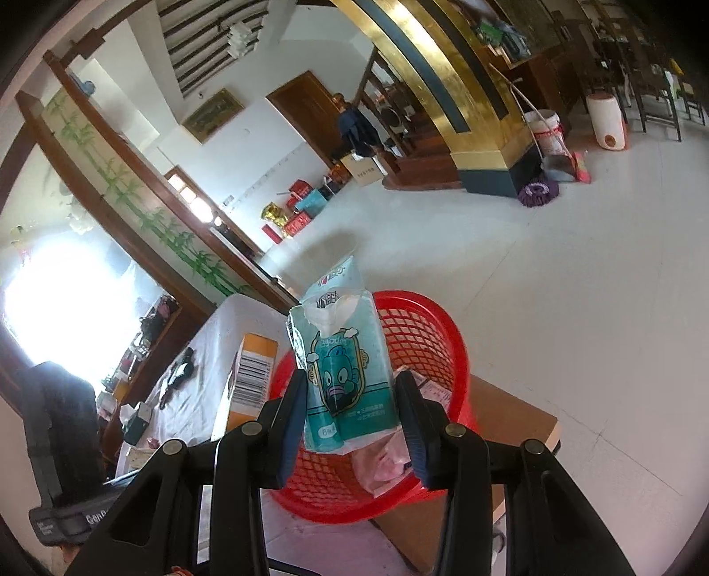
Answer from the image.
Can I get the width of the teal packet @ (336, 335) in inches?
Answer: 1.4in.
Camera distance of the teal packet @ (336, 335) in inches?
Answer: 4.5in.
